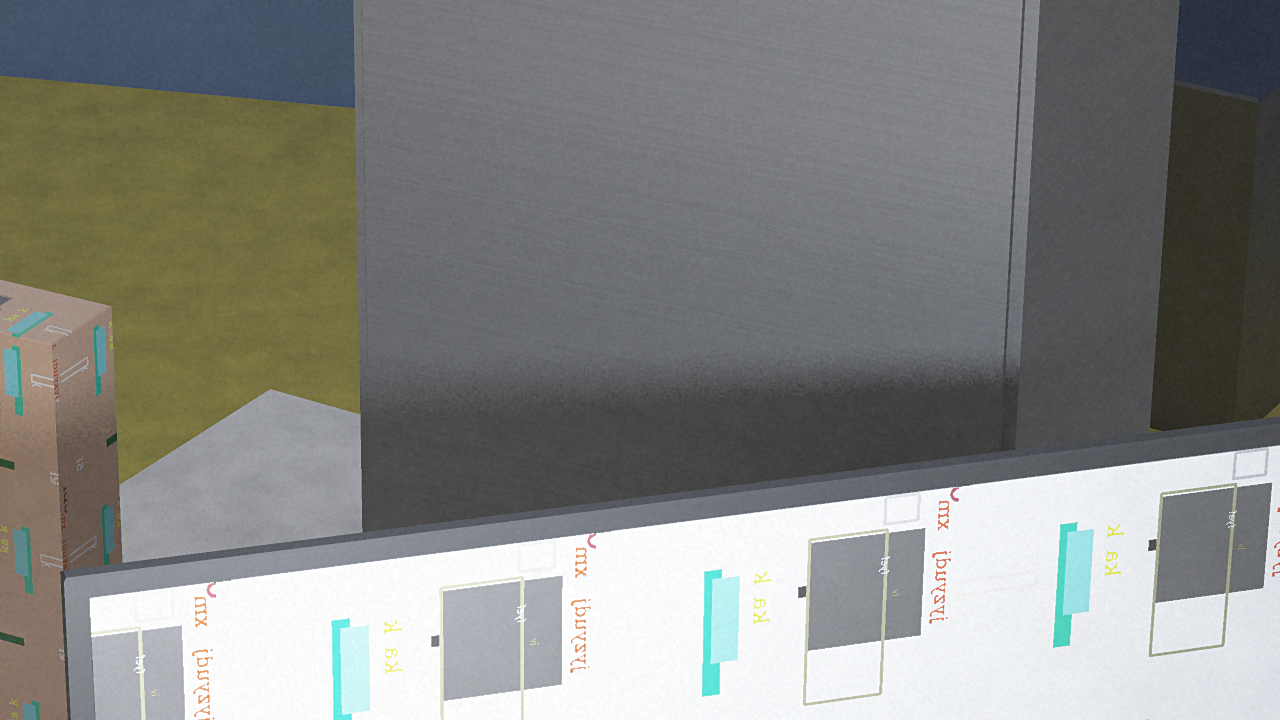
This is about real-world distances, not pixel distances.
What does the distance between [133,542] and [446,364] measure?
0.531 meters

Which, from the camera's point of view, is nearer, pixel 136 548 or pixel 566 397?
pixel 566 397

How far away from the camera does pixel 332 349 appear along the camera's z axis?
4946mm

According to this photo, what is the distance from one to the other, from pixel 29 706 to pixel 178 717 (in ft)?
2.035

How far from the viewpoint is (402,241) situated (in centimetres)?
208.9

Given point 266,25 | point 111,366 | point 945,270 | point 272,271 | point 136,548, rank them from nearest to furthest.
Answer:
point 945,270
point 111,366
point 136,548
point 272,271
point 266,25

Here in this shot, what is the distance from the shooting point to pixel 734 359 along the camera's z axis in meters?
2.031

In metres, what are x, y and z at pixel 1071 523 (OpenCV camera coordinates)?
(0.167, 0.063, 1.683)

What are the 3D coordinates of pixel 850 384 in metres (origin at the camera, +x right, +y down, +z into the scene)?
(0.097, 0.011, 2.008)

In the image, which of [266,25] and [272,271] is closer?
[272,271]

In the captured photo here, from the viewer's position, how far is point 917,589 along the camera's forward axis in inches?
65.93

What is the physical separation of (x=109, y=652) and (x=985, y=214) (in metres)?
0.529

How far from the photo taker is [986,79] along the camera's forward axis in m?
1.916

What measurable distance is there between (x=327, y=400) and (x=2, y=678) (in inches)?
103.21

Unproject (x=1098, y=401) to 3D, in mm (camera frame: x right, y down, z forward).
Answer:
(221, 20, 2091)

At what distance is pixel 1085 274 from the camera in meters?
2.032

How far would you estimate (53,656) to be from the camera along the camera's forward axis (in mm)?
2184

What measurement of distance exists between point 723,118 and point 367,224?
20.8cm

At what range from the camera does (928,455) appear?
6.576 feet

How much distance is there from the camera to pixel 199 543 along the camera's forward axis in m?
2.583

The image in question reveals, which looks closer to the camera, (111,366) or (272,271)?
(111,366)

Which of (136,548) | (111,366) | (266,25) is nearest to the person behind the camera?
(111,366)
